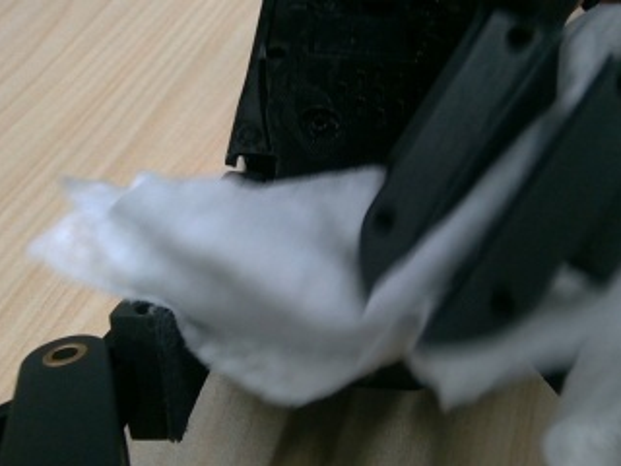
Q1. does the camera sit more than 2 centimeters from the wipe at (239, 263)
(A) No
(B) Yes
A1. (B) Yes

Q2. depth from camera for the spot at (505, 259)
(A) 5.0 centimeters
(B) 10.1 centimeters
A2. (A) 5.0 centimeters

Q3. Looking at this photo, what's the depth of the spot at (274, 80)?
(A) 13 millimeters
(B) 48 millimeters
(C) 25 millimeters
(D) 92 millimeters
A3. (D) 92 millimeters

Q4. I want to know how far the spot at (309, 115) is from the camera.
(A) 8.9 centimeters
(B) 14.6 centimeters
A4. (A) 8.9 centimeters

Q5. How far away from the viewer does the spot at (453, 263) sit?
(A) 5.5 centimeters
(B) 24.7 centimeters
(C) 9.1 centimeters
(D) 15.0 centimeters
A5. (A) 5.5 centimeters

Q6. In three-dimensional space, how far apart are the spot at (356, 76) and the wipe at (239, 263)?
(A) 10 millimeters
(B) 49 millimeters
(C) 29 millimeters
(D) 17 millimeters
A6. (B) 49 millimeters

